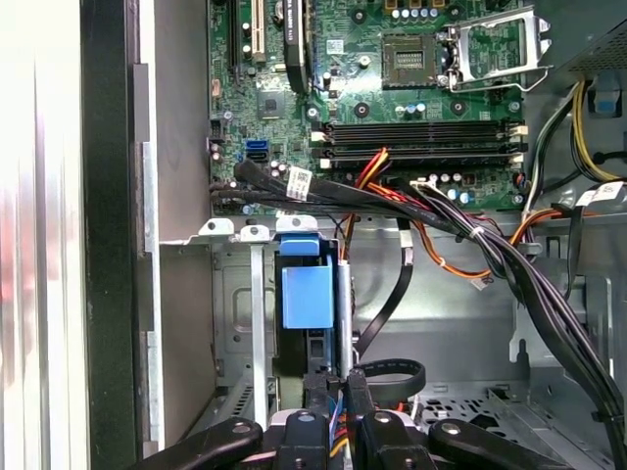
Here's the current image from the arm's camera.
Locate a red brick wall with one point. not in this picture
